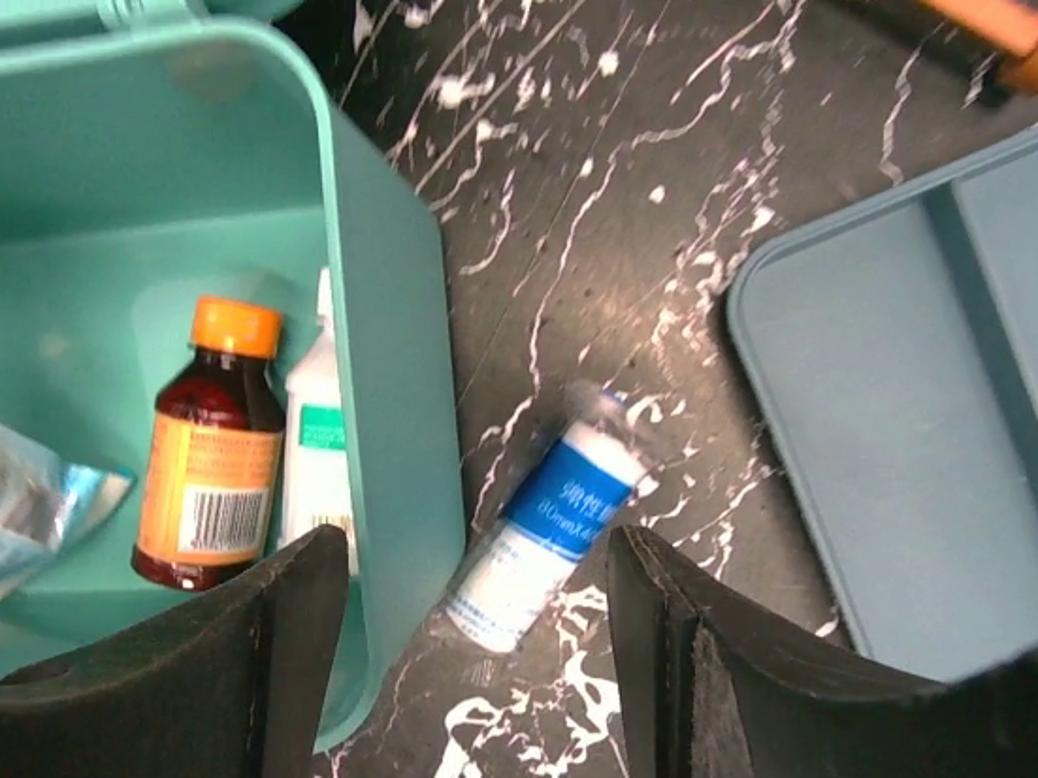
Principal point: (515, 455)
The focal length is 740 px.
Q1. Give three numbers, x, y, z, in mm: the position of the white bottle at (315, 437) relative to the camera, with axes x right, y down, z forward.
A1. (-64, -6, 237)

